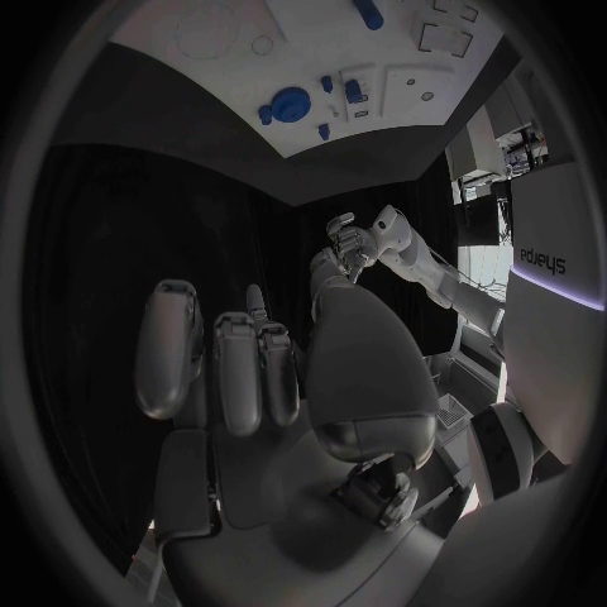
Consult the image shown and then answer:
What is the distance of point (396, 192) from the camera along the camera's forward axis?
1.143 meters

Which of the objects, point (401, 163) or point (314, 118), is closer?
point (314, 118)

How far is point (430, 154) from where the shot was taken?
1.150 ft

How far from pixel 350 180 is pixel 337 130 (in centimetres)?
32.1

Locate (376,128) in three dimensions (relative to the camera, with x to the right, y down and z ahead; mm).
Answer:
(164, -298, 267)

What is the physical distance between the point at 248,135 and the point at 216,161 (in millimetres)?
95

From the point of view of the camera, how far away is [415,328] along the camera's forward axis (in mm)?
1273

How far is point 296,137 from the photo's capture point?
287mm

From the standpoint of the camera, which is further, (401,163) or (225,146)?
(401,163)

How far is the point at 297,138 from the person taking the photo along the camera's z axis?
0.292m

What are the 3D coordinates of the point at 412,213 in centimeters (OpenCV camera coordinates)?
(97.0, -61.4, 118.4)

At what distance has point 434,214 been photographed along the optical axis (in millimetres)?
1157

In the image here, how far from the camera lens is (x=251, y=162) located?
34.9 cm

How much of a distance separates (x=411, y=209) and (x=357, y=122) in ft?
4.278

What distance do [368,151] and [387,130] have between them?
3.70 inches

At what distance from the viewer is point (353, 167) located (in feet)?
1.519

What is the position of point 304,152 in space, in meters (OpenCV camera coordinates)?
(0.012, -0.295, 0.354)

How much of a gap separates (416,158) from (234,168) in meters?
0.544

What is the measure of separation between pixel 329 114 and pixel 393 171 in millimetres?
407

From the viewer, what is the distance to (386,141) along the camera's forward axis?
31.5 cm
